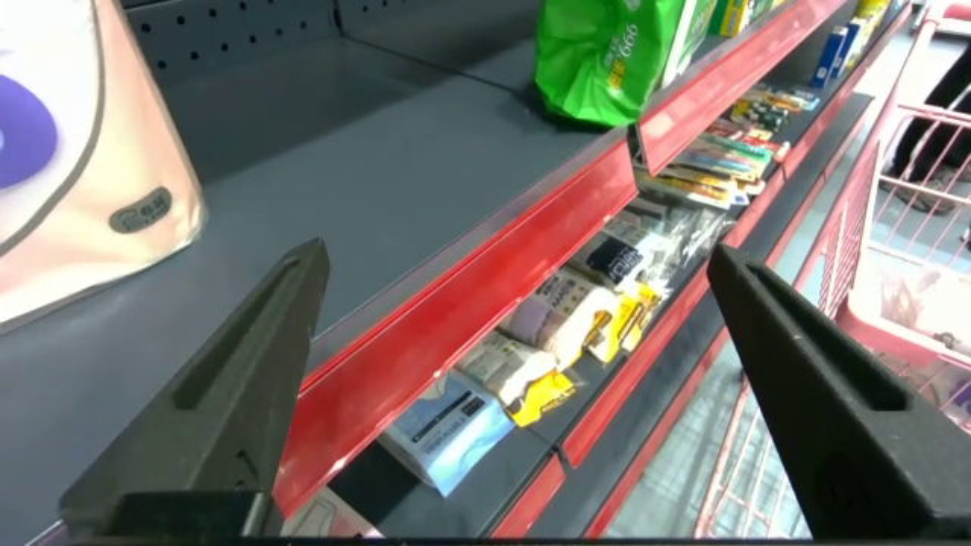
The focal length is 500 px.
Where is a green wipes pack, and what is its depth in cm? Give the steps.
Position in the image: (604, 38)
Opposite edges: (537, 62), (665, 62)
Size in the image = 665 - 537 = 128 px
True size ~ 7.7 cm
Distance = focal length * true size / size in the image = 500 * 7.7 / 128 = 30.1 cm
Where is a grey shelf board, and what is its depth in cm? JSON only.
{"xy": [361, 150], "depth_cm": 30.4}
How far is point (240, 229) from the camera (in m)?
0.250
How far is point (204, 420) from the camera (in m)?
0.076
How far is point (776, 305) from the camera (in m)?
0.102
